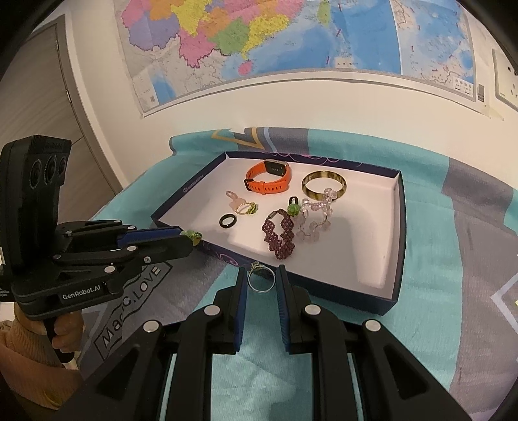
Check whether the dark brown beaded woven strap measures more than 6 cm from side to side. No.
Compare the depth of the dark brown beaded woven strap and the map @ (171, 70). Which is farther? The map.
